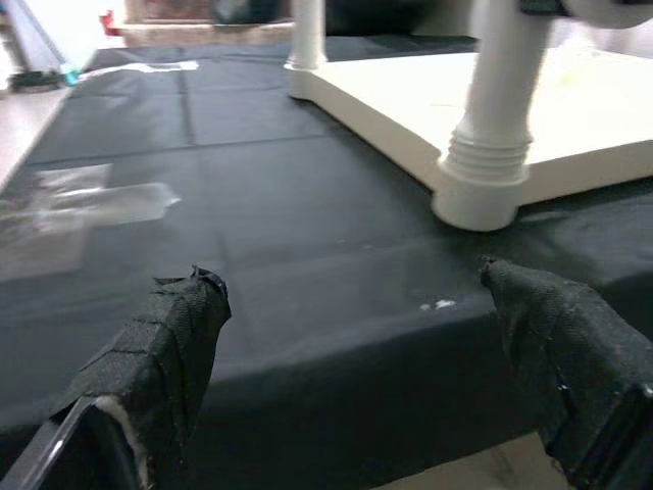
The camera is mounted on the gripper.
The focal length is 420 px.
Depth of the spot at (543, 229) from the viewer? Maybe 27.5cm.
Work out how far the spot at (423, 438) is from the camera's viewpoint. It's about 21.5cm away.
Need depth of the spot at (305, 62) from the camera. Looks like 50.8cm.
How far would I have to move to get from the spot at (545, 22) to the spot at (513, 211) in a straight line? About 11.2cm.
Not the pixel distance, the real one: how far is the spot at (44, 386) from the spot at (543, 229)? My estimate is 28.8cm.
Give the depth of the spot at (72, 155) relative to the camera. It's about 36.5cm away.
